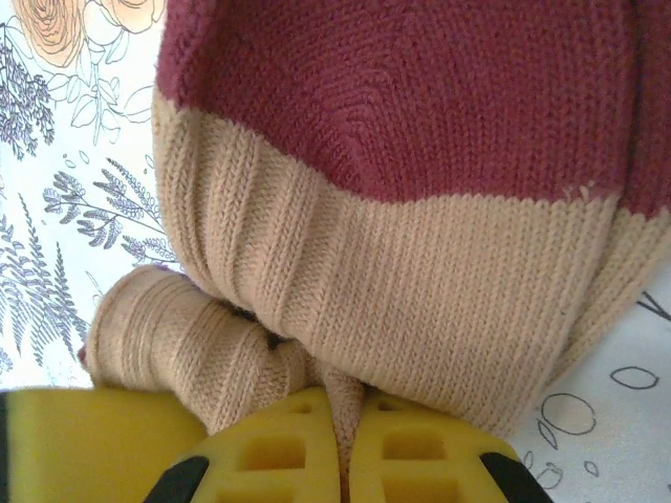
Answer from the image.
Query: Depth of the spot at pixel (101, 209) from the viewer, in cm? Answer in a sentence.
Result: The estimated depth of the spot at pixel (101, 209) from the camera is 13.8 centimeters.
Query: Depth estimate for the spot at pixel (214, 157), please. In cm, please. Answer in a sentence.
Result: The spot at pixel (214, 157) appears at a camera distance of 7.2 centimeters.
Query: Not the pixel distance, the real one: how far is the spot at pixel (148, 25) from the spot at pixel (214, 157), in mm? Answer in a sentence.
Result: The distance of the spot at pixel (148, 25) from the spot at pixel (214, 157) is about 57 millimeters.
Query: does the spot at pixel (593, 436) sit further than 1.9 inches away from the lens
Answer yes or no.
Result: Yes
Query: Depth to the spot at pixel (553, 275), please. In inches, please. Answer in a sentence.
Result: The distance between the lens and the spot at pixel (553, 275) is 2.5 inches.
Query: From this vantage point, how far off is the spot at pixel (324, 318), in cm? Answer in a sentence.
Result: Relative to the camera, the spot at pixel (324, 318) sits at a depth of 7.5 centimeters.
